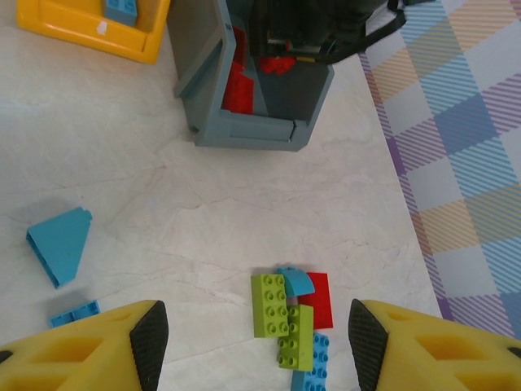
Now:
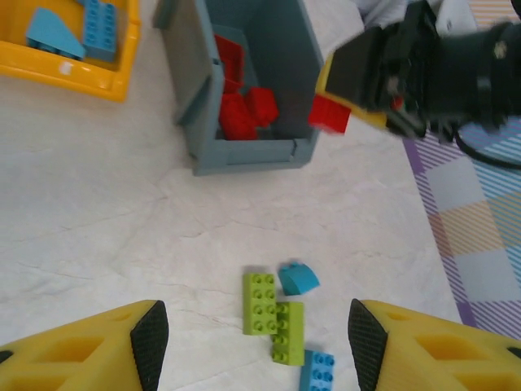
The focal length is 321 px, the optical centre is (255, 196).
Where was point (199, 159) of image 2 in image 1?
[203, 128]
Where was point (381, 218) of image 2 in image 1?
[368, 210]
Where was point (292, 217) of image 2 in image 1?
[287, 200]
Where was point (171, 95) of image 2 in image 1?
[172, 69]
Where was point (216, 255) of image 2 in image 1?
[214, 229]
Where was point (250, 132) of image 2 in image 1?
[249, 112]
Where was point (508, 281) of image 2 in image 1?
[483, 276]
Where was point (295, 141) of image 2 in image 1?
[295, 122]
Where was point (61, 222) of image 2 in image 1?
[56, 180]
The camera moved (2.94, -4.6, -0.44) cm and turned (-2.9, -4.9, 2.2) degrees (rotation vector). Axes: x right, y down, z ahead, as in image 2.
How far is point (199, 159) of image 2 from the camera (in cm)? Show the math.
In image 1: (203, 128)
Lens distortion: small
With the camera's turn undone = (203, 128) rotated by (2.9, 4.9, -2.2) degrees = (228, 113)
Parallax in y = 113 - 159 = -46 px
Pixels from centre = 113 - 196 = -83 px
Depth = (focal length · move down - pixels from centre · move ahead) / parallax = (321 · (-4.6) - (-83) · (-0.44)) / (-46) = (-1476.6 - 36.52) / (-46) = -1513.12 / (-46) = 32.9 cm
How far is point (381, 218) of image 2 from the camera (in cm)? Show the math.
In image 1: (368, 210)
Lens distortion: small
With the camera's turn undone = (368, 210) rotated by (2.9, 4.9, -2.2) degrees = (400, 189)
Parallax in y = 189 - 218 = -29 px
Pixels from centre = 189 - 196 = -7 px
Depth = (focal length · move down - pixels from centre · move ahead) / parallax = (321 · (-4.6) - (-7) · (-0.44)) / (-29) = (-1476.6 - 3.08) / (-29) = -1479.68 / (-29) = 51.0 cm
